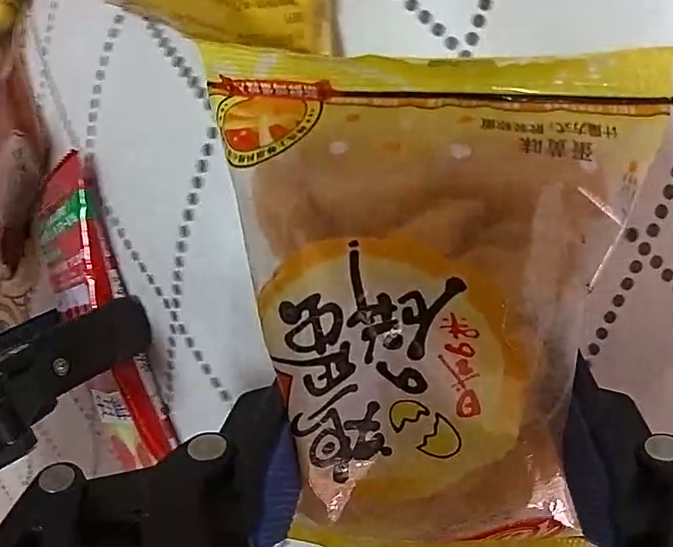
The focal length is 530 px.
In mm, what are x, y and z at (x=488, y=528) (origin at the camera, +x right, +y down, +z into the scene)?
(29, 54, 99)

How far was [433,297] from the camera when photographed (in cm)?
8.8

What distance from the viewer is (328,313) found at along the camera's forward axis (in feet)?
0.305

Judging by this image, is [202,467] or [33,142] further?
[33,142]

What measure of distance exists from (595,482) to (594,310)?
0.149 feet

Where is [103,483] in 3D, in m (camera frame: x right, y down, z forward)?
(-0.042, 0.038, 0.083)

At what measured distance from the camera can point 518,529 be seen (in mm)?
98

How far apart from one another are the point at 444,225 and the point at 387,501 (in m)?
0.057

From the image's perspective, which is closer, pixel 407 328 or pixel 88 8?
pixel 407 328

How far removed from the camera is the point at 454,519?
0.099 meters

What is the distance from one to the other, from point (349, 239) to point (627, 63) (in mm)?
56

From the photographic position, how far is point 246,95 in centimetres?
8.8

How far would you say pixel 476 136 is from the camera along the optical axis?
8.1 cm

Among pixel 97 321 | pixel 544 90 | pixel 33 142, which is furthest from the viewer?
pixel 33 142

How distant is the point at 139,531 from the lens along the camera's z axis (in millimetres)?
75

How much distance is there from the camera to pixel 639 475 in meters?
0.071

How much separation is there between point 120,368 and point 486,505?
12.1 cm
